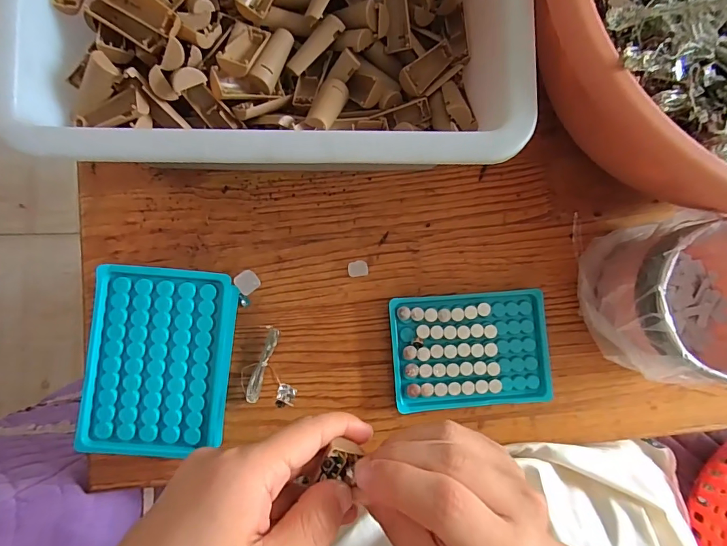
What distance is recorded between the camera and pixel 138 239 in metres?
0.359

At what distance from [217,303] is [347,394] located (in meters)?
0.134

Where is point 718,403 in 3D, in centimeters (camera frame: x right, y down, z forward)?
(31.1, 11.4, 37.1)

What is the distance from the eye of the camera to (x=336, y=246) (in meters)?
0.368

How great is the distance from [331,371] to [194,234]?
0.169 meters

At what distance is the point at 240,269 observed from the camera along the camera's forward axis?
0.361 m

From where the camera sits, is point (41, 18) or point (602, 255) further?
point (602, 255)

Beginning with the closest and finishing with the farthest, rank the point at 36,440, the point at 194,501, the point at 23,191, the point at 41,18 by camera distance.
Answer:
the point at 194,501
the point at 41,18
the point at 36,440
the point at 23,191

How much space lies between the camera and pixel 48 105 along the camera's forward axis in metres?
0.263

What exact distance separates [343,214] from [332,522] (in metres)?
0.252

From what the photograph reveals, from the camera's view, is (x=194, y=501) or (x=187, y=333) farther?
(x=187, y=333)

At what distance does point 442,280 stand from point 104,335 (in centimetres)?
27.1

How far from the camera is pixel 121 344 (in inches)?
11.83

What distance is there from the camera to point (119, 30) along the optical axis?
10.59 inches

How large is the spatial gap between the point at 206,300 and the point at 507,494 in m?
0.231

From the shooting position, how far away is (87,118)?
273 mm

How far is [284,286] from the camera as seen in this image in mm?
364

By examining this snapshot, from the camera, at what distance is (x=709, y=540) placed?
0.397 meters

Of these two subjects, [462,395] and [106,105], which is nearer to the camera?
[106,105]

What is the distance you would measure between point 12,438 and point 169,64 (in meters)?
0.428

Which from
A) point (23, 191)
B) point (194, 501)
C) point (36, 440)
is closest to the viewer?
point (194, 501)

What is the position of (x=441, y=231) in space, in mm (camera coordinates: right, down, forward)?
(69, -38, 374)

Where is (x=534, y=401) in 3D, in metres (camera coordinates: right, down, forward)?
(0.146, 0.110, 0.359)
